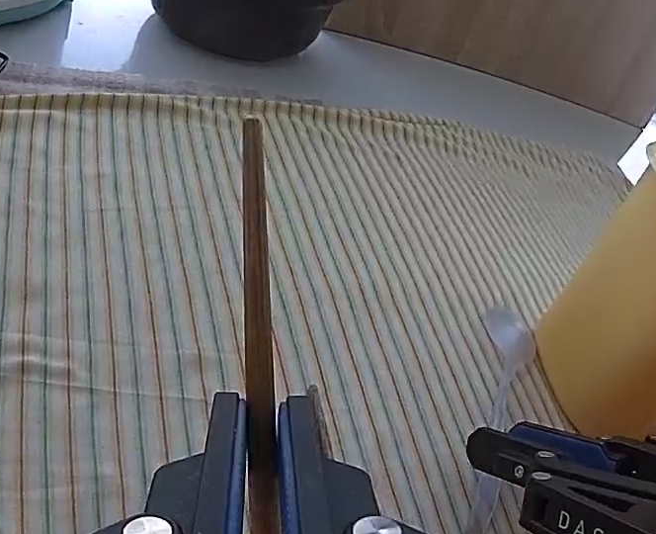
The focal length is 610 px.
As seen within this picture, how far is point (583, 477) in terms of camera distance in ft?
0.588

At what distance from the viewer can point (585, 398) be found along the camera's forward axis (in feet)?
0.997

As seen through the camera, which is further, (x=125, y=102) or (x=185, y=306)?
(x=125, y=102)

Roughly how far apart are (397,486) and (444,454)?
32mm

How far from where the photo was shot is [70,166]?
11.78 inches

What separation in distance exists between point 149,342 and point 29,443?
0.069 m

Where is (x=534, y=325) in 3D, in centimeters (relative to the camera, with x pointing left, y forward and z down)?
(-12.9, 36.2, 3.6)

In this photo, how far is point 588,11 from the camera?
2.121ft

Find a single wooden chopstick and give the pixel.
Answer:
(256, 266)

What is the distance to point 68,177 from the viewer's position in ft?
0.963

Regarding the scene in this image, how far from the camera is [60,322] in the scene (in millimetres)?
235

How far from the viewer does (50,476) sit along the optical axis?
19.1cm

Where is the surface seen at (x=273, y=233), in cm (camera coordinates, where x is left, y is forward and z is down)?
(2.9, 32.5, -1.8)

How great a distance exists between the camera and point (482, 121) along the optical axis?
1.845 feet

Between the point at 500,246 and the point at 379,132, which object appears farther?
the point at 379,132

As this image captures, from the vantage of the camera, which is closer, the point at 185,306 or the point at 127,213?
the point at 185,306

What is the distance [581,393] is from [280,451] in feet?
0.817

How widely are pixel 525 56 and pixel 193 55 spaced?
16.47 inches
